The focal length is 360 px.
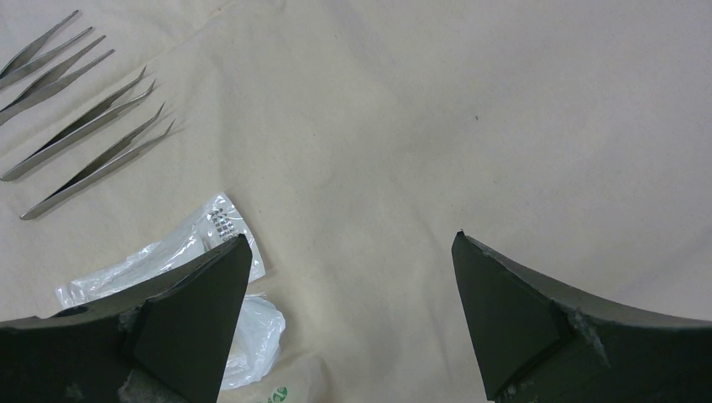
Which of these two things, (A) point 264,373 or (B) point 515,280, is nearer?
(B) point 515,280

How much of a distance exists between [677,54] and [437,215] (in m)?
0.19

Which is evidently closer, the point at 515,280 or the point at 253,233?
the point at 515,280

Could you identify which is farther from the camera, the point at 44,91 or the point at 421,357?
the point at 44,91

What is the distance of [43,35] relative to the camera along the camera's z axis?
9.76 inches

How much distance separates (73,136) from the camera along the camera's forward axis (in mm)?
239

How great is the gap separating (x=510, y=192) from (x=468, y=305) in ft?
0.39

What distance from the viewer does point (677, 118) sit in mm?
229

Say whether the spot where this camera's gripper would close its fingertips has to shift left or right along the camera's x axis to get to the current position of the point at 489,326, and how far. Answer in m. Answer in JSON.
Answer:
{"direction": "right", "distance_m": 0.043}

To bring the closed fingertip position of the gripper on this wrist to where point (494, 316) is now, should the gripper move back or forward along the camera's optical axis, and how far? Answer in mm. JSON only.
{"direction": "back", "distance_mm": 43}

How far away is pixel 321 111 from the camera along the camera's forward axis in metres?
0.24

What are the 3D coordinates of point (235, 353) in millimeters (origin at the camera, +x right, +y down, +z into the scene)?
(-72, 91, 219)

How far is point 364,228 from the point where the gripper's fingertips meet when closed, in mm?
80

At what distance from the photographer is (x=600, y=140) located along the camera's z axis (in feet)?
0.75

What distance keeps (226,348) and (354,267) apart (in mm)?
115

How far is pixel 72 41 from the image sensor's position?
0.25 meters

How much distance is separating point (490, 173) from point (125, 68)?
252 mm

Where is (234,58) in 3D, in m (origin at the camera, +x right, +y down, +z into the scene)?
(-0.080, -0.097, 0.242)

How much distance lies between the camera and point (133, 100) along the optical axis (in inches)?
9.45

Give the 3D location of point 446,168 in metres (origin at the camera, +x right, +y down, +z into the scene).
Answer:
(0.059, -0.022, 0.231)

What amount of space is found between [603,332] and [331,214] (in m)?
0.18

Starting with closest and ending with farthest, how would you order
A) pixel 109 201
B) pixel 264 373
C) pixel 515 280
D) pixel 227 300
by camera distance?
pixel 515 280 < pixel 227 300 < pixel 264 373 < pixel 109 201

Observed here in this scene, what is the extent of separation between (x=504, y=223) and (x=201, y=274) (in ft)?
0.61

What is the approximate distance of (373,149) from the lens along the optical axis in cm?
23.3

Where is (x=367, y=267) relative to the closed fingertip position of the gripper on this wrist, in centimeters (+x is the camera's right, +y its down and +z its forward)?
(1.0, 2.4, 7.7)

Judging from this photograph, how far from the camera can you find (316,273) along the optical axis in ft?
0.75

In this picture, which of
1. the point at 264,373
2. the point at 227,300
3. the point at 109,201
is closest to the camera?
the point at 227,300
